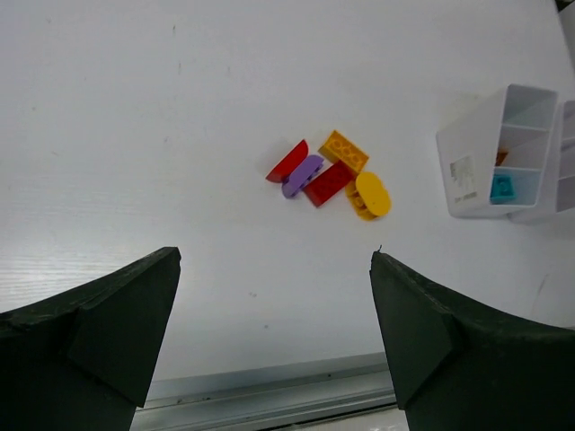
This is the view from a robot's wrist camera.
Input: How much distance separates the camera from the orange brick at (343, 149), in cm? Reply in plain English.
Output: The orange brick at (343, 149) appears at a camera distance of 48.2 cm.
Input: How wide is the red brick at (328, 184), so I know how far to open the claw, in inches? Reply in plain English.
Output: The width across the red brick at (328, 184) works out to 1.2 in.
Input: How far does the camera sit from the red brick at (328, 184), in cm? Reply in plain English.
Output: The camera is separated from the red brick at (328, 184) by 45.7 cm.
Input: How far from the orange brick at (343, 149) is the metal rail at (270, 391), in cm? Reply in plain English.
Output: The distance from the metal rail at (270, 391) to the orange brick at (343, 149) is 31.7 cm.
